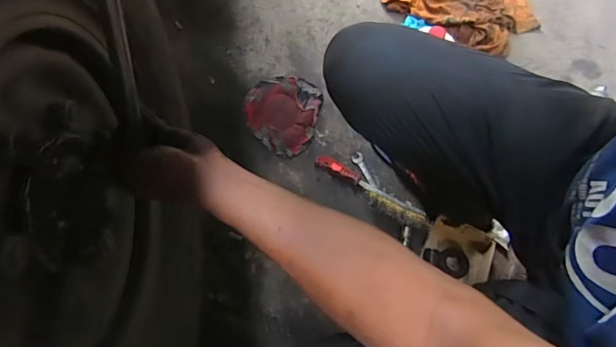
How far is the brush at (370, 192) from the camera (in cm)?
80.8
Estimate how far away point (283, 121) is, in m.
0.88
